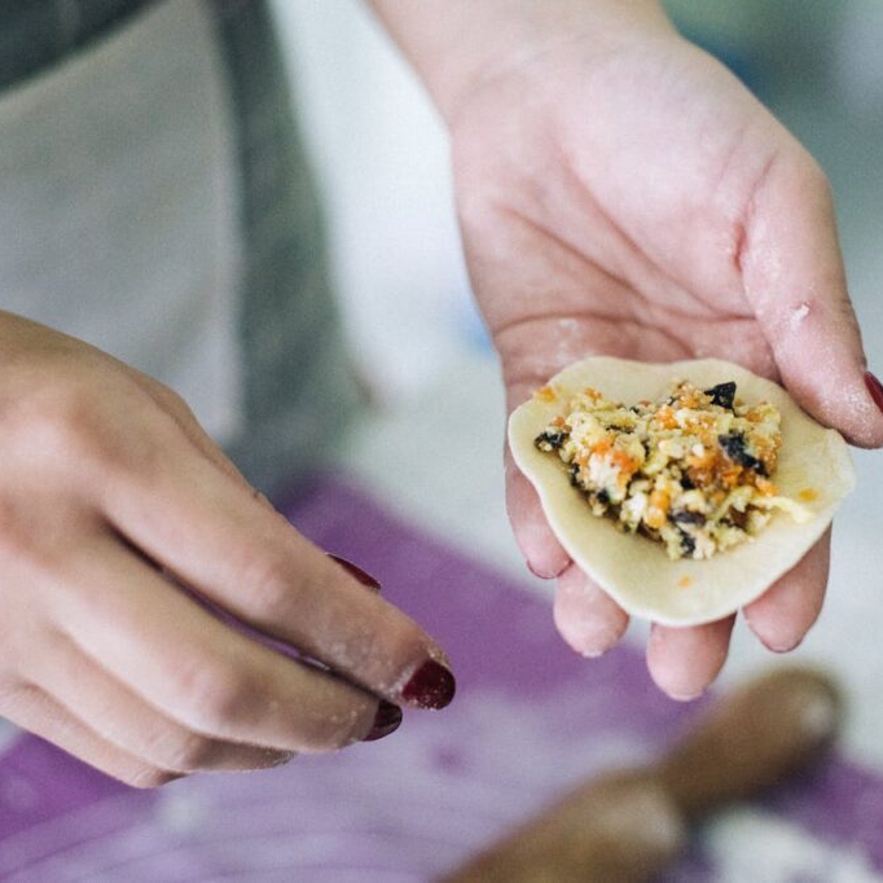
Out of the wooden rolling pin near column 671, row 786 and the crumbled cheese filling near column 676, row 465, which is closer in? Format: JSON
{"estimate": "crumbled cheese filling"}

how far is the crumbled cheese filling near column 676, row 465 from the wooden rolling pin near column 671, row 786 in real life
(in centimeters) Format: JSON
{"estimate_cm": 14.0}

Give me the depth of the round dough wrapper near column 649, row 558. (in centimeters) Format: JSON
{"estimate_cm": 45.9}

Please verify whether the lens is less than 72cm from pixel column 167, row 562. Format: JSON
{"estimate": true}

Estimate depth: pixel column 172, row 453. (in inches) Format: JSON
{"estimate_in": 14.5}

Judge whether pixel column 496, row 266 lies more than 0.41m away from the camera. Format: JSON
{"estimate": true}

